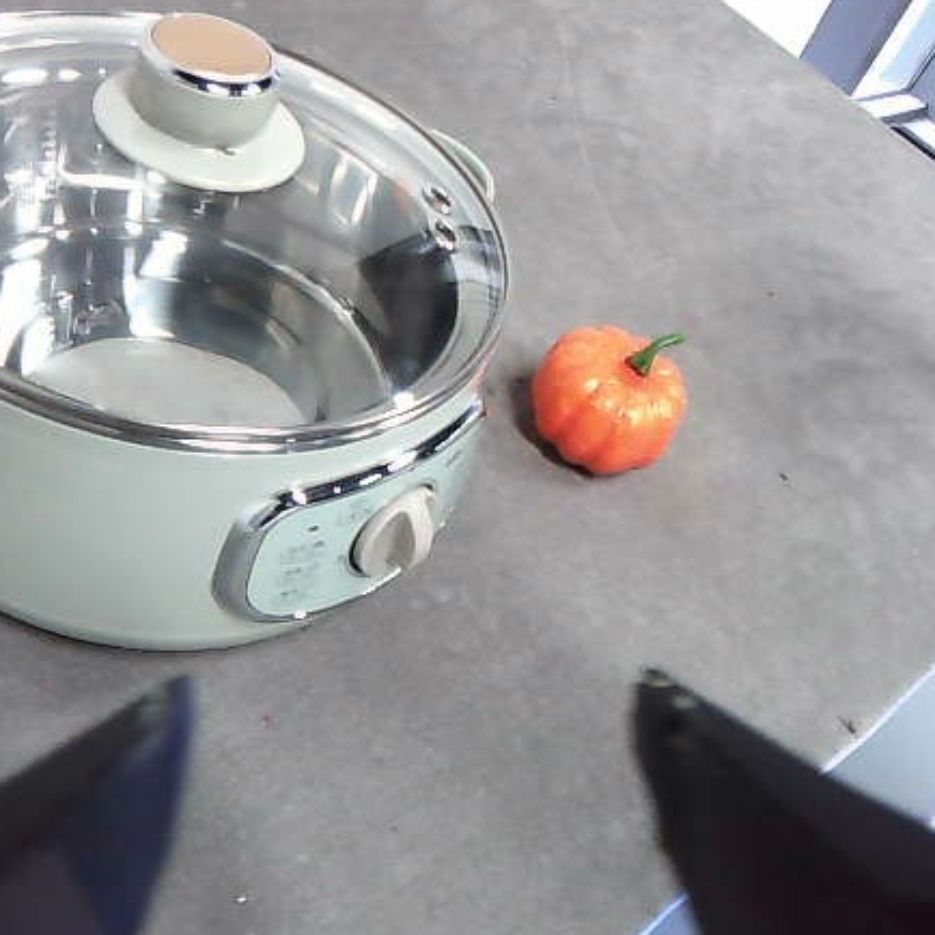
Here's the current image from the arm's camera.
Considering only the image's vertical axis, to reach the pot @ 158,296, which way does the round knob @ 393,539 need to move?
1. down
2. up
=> 2
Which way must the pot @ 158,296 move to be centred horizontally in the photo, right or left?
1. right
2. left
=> 1
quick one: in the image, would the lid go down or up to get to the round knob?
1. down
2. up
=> 1
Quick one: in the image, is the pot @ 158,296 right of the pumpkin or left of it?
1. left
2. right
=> 1
